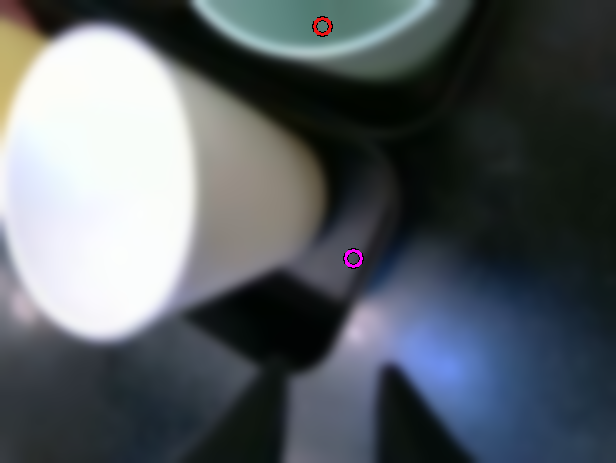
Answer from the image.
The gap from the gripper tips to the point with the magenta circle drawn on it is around 3.6 inches.
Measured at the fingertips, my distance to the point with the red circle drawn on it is 5.5 inches.
